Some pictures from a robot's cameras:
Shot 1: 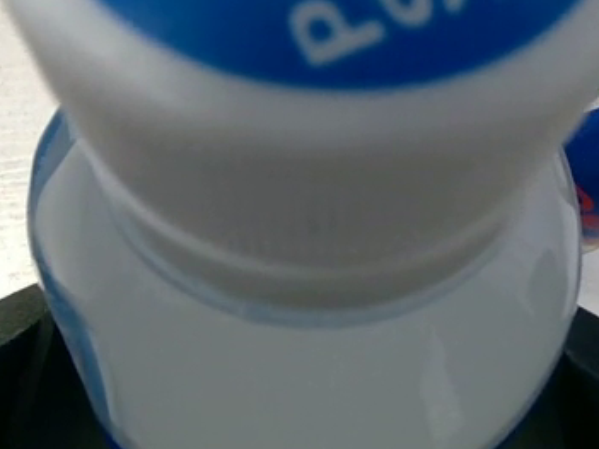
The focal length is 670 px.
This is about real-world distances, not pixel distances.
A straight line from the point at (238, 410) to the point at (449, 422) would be 1.0 inches long.
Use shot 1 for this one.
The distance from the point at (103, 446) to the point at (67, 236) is 1.7 inches.
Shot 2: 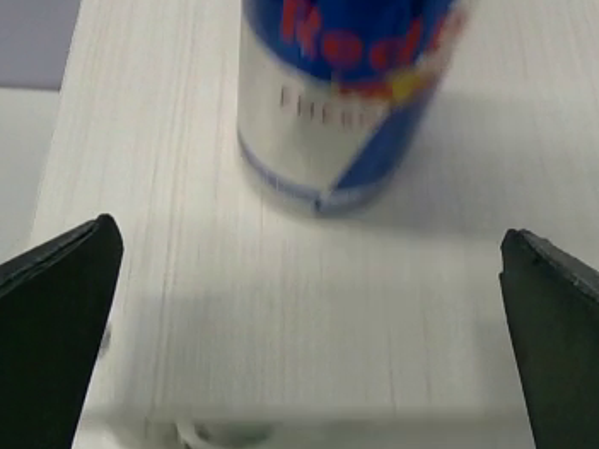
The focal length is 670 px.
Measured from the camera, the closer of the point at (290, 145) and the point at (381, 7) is the point at (381, 7).
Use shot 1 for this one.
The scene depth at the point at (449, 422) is 3.2 inches.
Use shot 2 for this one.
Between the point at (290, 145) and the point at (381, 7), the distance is 2.3 inches.
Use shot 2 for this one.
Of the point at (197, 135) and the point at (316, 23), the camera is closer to the point at (316, 23).
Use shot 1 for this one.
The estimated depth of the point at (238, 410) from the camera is 3.1 inches.
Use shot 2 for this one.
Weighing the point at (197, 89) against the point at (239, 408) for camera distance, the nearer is the point at (239, 408).
